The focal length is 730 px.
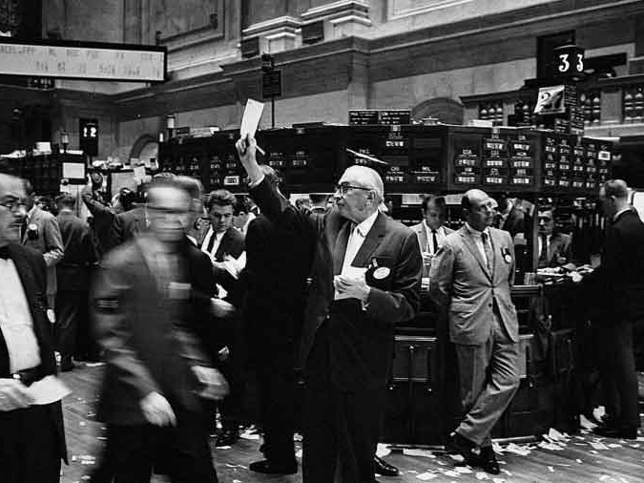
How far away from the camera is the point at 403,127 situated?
8059 millimetres

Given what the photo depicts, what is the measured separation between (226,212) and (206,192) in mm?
4926

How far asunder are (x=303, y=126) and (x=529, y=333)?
4.08 m

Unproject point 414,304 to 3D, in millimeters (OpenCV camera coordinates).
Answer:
(488, 330, 3866)

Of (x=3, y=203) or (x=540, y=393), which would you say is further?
(x=540, y=393)

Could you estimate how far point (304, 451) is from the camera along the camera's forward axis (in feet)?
12.6

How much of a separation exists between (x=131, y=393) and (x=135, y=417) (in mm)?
90

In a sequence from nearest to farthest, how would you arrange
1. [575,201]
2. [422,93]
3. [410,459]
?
1. [410,459]
2. [575,201]
3. [422,93]

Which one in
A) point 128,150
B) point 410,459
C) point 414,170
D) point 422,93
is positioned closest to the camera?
point 410,459

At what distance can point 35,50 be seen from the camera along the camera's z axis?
9250mm

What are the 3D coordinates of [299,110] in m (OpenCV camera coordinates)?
(-0.52, -2.96, 16.49)

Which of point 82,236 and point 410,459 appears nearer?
point 410,459

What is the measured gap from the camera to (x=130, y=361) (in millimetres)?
2698

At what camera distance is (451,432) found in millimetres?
5490

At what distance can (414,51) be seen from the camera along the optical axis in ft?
47.4

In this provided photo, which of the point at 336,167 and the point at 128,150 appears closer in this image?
the point at 336,167

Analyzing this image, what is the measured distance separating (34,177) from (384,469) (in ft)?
42.0

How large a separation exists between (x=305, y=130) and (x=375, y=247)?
16.3 feet

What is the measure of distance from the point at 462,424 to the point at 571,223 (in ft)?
23.9

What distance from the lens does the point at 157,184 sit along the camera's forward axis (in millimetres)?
2929

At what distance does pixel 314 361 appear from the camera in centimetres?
381

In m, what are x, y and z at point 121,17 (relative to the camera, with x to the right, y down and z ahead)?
(-6.49, -7.24, 23.60)

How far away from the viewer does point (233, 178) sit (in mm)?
9821
